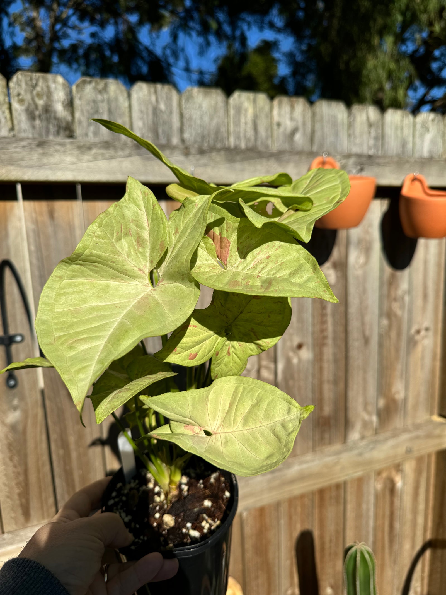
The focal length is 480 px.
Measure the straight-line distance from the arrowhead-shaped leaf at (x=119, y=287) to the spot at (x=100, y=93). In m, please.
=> Close to 0.453 m.
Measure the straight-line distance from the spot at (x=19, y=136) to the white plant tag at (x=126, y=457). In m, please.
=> Close to 0.449 m.
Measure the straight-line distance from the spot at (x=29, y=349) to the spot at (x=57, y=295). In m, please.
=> Close to 0.402 m.
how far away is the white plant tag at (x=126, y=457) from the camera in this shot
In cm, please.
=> Maybe 52.4 cm.
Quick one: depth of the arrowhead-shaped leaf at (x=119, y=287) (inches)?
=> Estimated at 14.2 in.
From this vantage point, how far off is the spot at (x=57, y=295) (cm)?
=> It's 34.1 cm away.
